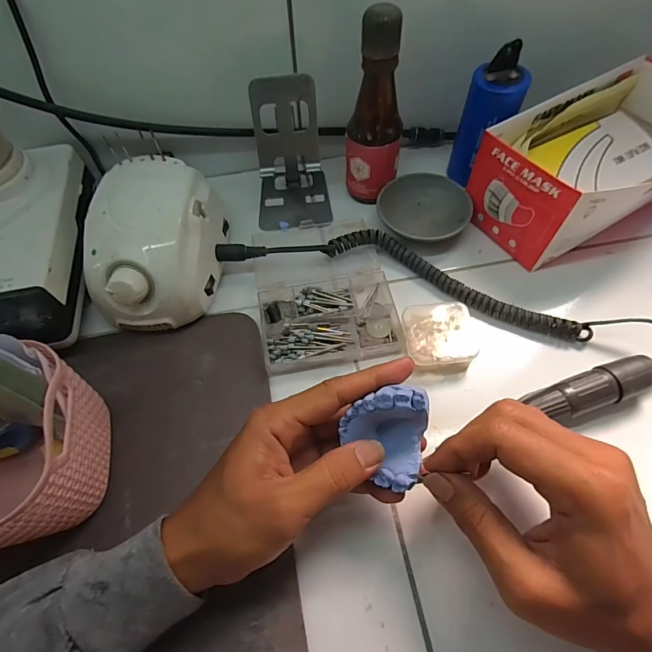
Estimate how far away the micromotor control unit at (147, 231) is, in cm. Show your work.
Edge pixels: (155, 153), (155, 331)
True span ≈ 15.9 cm
Span in pixels = 331 - 153 = 178 px
Focal length ≈ 390 px
Distance from the camera = focal length × true span / span in pixels = 390 × 15.9 / 178 = 34.8 cm
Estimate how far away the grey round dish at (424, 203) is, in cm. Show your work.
Edge pixels: (376, 207), (472, 207)
True span ≈ 9.8 cm
Span in pixels = 472 - 376 = 96 px
Distance from the camera = focal length × true span / span in pixels = 390 × 9.8 / 96 = 39.8 cm
